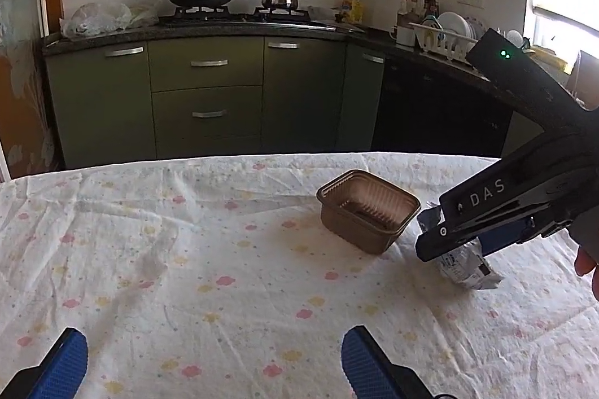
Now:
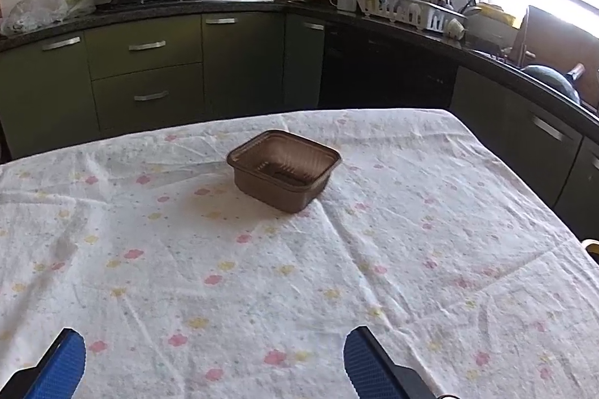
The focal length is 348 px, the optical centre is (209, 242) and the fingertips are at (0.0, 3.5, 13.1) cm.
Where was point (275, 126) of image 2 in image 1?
[358, 166]
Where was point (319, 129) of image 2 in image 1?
[396, 172]
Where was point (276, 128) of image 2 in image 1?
[359, 168]
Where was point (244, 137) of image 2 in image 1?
[329, 174]
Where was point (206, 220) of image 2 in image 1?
[294, 253]
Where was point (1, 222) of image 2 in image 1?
[82, 230]
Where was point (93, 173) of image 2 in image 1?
[181, 192]
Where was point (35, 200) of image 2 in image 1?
[119, 212]
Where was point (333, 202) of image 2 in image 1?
[409, 246]
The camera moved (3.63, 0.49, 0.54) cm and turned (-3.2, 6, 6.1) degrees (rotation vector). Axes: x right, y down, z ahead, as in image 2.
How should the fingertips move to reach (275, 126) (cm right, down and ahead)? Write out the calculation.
Same point in image 1: (358, 166)
Lens distortion: too large to triangulate
Depth ≈ 29.6 cm
Right of the camera ≈ 5.9 cm
Down from the camera ≈ -10.4 cm
From the fingertips = (right, down, depth) - fingertips = (5.9, -10.4, 29.6) - (0.0, 3.5, 13.1) = (5.9, -13.9, 16.5) cm
If I closed now, would that point be between the fingertips? no
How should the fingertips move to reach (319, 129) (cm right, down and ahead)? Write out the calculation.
Same point in image 1: (396, 172)
Lens distortion: too large to triangulate
Depth ≈ 30.3 cm
Right of the camera ≈ 10.3 cm
Down from the camera ≈ -10.6 cm
From the fingertips = (right, down, depth) - fingertips = (10.3, -10.6, 30.3) - (0.0, 3.5, 13.1) = (10.3, -14.1, 17.2) cm
If I closed now, would that point be between the fingertips? no
